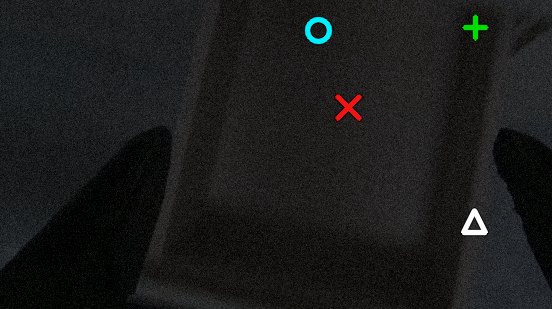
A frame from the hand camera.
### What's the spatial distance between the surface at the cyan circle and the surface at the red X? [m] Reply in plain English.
It comes to 0.117 meters.

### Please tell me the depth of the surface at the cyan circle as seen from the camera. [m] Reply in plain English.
I'd estimate 0.612 meters.

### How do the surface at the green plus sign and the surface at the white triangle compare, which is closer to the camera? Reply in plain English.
Closer: the surface at the white triangle

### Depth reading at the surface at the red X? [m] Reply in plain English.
I'd say 0.614 meters.

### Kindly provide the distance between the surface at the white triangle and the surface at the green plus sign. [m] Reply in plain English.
Around 0.252 meters, point to point.

